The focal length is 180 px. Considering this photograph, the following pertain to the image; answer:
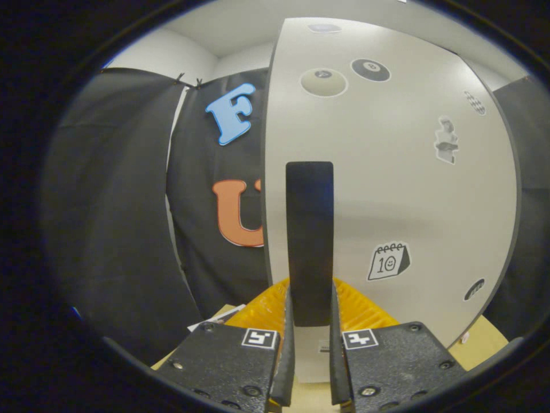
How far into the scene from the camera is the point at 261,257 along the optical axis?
33.55 inches

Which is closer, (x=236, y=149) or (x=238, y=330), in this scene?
(x=238, y=330)

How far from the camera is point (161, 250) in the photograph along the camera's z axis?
84.5 cm

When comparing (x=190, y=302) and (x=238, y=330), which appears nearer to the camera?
(x=238, y=330)

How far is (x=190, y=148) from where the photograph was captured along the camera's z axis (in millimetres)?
924

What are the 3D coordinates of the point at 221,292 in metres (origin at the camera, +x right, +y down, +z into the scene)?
(-0.335, 0.555, 0.927)

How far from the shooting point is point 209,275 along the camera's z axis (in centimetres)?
94.8

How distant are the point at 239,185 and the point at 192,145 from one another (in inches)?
16.65

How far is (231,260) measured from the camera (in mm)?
895

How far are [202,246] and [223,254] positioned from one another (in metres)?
0.130

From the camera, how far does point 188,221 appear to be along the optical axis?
0.935 metres

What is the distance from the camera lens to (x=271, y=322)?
0.083 m

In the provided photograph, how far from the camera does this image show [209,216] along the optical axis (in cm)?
90.8

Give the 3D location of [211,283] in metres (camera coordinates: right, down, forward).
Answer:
(-0.391, 0.498, 0.945)

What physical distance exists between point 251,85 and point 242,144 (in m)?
0.456

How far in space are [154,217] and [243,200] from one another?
51.7 centimetres

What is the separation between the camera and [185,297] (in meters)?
0.914

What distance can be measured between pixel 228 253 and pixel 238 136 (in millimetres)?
678

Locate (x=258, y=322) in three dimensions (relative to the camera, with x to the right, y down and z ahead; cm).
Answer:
(-1.3, 7.2, 8.2)

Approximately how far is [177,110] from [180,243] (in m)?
0.951

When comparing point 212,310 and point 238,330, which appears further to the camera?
point 212,310
